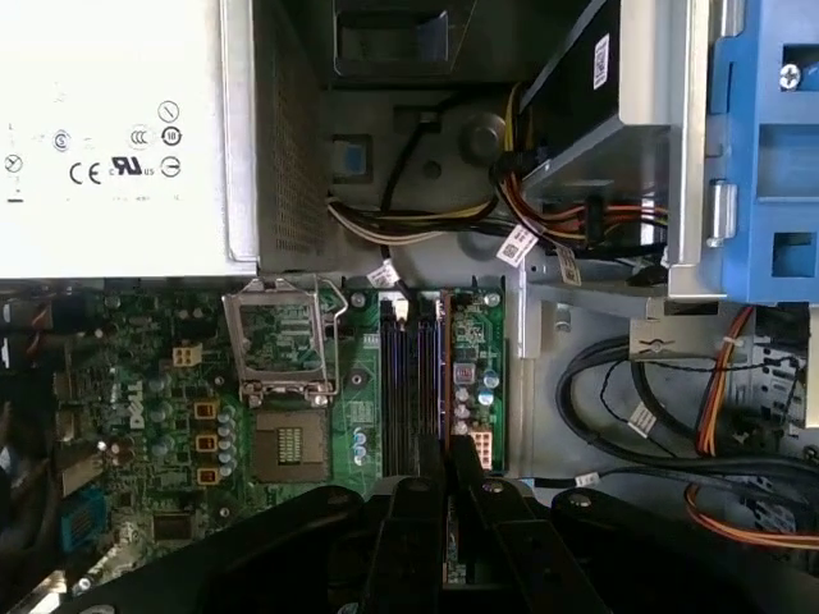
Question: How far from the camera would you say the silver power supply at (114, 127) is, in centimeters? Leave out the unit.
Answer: 12.5

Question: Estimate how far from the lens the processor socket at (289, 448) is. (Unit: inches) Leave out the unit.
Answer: 10.9

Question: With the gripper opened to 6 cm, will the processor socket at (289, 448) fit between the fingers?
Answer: yes

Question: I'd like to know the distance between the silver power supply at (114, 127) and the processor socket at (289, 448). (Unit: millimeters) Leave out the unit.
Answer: 195

